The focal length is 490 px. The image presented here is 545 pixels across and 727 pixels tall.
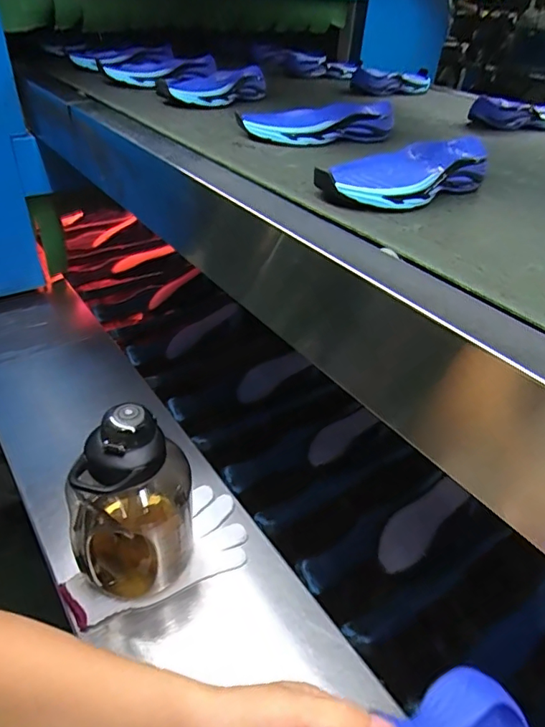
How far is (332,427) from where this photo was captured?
79.6cm

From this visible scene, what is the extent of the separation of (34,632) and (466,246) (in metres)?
0.403

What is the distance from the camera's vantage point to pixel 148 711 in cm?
27.7

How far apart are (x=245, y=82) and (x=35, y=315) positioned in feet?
1.765

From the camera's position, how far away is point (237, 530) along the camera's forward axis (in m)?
0.611

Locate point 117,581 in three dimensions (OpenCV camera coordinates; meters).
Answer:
(-0.167, 0.236, 0.524)

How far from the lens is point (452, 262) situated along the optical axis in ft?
1.168

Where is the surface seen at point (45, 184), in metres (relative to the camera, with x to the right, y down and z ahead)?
(-0.397, -0.313, 0.850)

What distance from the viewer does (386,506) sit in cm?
69.2

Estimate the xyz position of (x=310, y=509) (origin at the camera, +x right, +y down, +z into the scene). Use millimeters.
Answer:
(54, 211, 703)

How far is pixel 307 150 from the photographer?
58.0cm

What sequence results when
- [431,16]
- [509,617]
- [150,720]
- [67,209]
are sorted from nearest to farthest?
1. [150,720]
2. [509,617]
3. [67,209]
4. [431,16]

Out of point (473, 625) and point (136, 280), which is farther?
point (136, 280)

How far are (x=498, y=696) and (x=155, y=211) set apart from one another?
0.591 meters

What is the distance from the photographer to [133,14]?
0.786 meters

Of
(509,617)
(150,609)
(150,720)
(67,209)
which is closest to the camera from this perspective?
(150,720)

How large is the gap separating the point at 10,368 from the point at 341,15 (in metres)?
1.051

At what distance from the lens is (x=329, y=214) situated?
0.407m

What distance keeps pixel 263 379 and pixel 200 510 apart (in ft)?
0.968

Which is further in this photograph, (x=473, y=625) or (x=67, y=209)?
(x=67, y=209)

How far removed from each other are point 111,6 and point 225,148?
0.409m

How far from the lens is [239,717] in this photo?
27.0 cm
